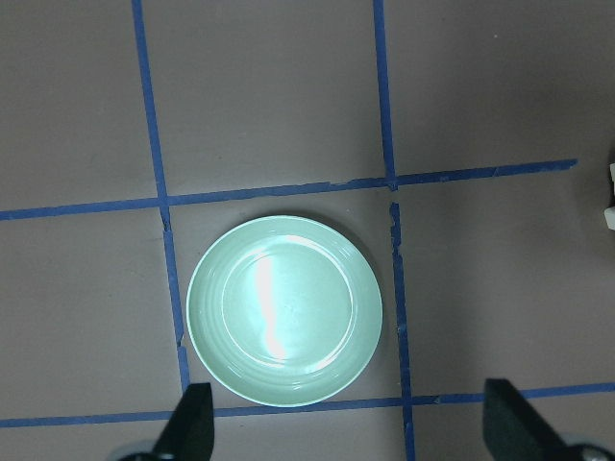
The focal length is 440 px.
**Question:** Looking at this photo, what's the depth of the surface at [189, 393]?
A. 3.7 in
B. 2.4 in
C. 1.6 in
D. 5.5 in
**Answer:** D. 5.5 in

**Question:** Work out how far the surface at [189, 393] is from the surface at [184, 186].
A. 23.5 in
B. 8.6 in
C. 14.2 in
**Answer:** C. 14.2 in

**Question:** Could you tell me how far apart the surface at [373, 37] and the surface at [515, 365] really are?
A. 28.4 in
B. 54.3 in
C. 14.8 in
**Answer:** C. 14.8 in

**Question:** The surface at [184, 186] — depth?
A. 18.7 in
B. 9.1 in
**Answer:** A. 18.7 in

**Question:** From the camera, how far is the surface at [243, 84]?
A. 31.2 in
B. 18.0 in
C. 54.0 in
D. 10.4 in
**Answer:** B. 18.0 in

